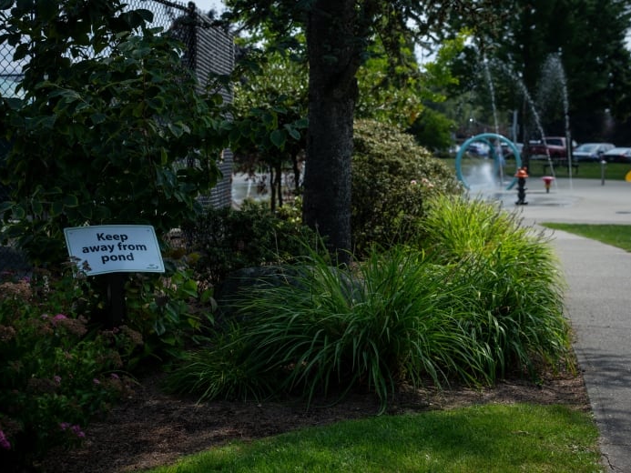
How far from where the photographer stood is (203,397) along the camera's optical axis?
16.2ft

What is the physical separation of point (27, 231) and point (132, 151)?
2.87 ft

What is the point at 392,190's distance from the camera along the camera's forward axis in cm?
984

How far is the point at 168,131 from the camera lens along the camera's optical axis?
5312 millimetres

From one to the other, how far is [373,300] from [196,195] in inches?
53.9

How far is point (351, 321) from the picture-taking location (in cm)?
503

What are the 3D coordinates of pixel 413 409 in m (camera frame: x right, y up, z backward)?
(0.58, -1.01, -4.84)

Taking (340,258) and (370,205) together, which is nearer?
(340,258)

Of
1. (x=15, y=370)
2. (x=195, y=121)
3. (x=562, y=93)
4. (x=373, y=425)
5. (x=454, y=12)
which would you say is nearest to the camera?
(x=15, y=370)

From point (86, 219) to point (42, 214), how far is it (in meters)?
0.56

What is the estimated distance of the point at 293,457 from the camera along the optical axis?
387 centimetres

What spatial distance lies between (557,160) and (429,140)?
7.75m

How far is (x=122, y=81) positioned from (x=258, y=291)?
1668 millimetres

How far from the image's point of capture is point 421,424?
173 inches

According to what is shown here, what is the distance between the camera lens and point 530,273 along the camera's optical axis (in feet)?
23.2

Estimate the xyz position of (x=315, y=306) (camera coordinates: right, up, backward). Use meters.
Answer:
(0.00, -0.45, -5.35)

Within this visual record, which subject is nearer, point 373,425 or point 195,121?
point 373,425

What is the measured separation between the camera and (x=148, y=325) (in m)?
5.37

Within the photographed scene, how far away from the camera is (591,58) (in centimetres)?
4995

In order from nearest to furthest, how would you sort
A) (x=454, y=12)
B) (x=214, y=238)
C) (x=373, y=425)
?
(x=373, y=425) < (x=214, y=238) < (x=454, y=12)

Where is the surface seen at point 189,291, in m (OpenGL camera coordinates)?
(-0.82, -0.36, -5.39)

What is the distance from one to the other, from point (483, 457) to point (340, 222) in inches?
173

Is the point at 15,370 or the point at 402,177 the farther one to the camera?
the point at 402,177
